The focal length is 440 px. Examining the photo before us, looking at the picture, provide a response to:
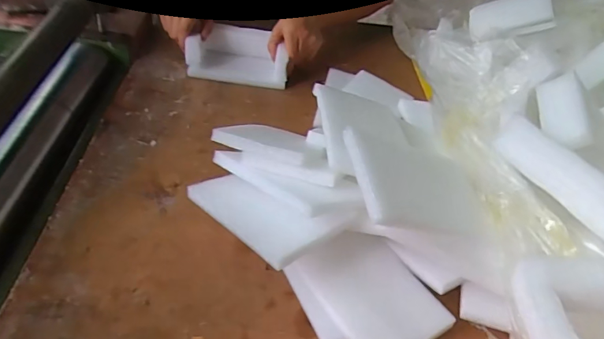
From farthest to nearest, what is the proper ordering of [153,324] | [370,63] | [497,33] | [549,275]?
1. [370,63]
2. [497,33]
3. [153,324]
4. [549,275]

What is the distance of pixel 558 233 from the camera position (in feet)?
1.348

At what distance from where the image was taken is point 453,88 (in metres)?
0.628

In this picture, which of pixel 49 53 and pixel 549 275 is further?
pixel 49 53

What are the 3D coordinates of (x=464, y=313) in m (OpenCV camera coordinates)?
(0.173, 0.154, 0.466)

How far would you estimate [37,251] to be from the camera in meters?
0.493

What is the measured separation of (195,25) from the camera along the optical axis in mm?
781

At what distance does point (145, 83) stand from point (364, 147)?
49.1cm

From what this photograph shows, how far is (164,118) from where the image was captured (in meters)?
0.695

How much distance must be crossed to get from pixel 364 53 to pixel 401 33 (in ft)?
0.341

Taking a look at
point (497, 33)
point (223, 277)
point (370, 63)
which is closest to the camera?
point (223, 277)

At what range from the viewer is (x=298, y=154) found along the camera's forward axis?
1.585ft

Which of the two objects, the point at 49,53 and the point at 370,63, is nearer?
the point at 49,53

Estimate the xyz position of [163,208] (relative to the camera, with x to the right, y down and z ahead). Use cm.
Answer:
(-17.7, 5.0, 56.0)

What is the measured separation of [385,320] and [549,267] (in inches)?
6.49

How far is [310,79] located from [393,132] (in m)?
0.343

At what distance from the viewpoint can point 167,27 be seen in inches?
30.58

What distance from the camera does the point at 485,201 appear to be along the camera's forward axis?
1.582 ft

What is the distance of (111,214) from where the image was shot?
1.787ft

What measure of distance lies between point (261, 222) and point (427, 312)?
0.633ft

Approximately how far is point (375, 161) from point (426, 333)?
0.179 meters

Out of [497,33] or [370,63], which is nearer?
[497,33]

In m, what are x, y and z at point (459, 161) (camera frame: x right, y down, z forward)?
(0.195, -0.010, 0.543)
